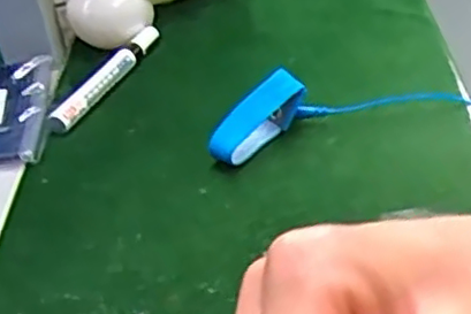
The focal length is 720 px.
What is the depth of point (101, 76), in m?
0.521
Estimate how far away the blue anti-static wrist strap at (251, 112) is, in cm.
45.6
